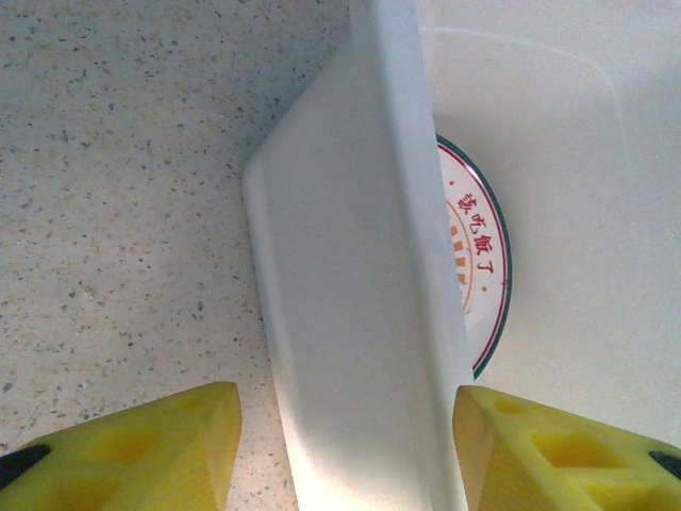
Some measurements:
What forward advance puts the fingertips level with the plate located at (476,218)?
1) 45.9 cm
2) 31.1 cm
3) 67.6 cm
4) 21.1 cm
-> 4)
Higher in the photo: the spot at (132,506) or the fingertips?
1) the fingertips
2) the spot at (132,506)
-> 1)
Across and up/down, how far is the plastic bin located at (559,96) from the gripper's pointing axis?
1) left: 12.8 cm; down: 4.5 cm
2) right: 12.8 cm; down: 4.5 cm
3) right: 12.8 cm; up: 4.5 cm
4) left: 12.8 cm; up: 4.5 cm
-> 3)
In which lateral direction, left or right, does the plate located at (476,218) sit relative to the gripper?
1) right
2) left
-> 1)
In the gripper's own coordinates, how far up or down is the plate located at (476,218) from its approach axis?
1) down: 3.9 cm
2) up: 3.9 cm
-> 1)
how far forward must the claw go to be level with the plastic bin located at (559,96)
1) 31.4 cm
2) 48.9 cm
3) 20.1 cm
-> 3)
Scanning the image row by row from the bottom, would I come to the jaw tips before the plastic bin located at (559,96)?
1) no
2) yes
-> 2)
